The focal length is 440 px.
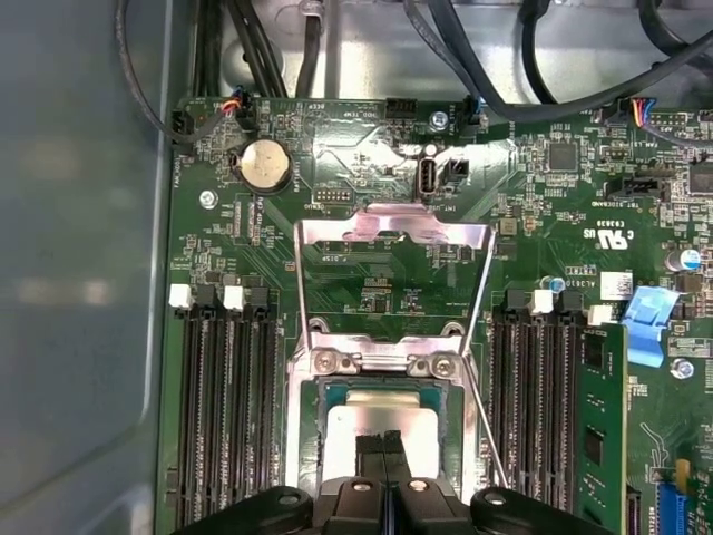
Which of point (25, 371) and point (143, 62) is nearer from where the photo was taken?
point (25, 371)

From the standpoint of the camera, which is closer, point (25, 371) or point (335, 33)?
point (25, 371)

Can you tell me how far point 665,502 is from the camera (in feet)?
0.56

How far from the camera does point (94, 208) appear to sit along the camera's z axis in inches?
5.38

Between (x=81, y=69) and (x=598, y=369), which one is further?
(x=598, y=369)

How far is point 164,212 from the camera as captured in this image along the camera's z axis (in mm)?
181

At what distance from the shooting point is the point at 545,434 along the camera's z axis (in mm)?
172

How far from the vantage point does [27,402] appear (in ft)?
0.36

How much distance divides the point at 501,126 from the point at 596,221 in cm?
5.5

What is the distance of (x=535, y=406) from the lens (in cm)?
17.3

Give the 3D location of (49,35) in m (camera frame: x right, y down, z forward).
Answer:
(-0.080, -0.062, 0.115)

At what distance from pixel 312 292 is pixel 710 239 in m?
0.16

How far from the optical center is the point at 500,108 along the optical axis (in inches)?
6.47

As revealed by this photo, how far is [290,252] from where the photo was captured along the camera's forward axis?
181 millimetres

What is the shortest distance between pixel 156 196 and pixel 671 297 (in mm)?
206

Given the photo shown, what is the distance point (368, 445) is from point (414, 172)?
0.11 m

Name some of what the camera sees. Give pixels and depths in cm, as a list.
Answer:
- green card [601, 436]: 15.5 cm
- cpu cover [324, 229]: 13.9 cm

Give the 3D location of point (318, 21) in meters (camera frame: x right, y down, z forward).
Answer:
(-0.016, -0.114, 0.200)
